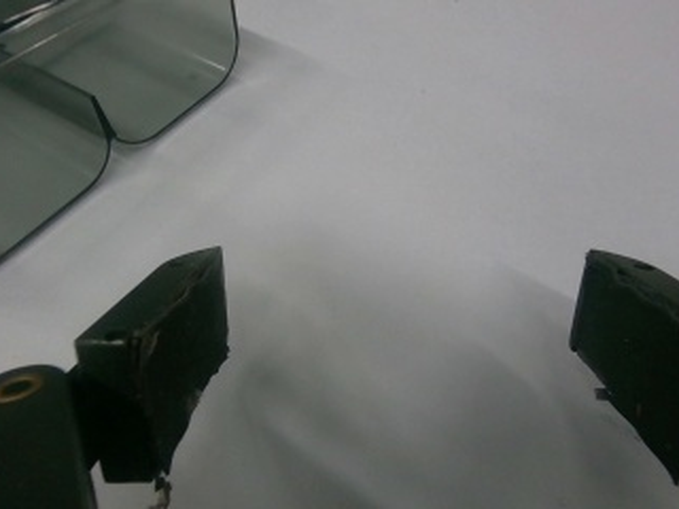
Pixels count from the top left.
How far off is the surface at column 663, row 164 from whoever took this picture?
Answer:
16.0 centimetres
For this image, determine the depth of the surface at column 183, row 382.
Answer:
7.5 centimetres
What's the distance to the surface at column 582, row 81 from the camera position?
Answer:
18.5 centimetres
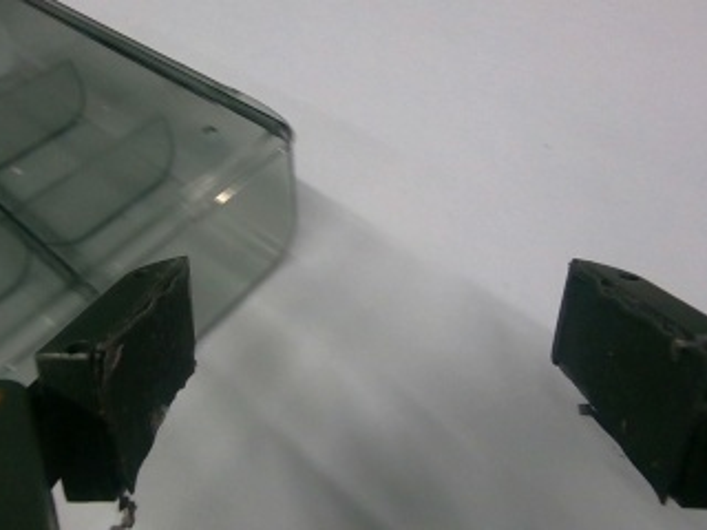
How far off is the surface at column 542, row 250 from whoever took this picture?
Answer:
17.0 centimetres
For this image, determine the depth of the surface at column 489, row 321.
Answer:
15.3 centimetres
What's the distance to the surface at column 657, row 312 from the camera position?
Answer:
7.6 centimetres
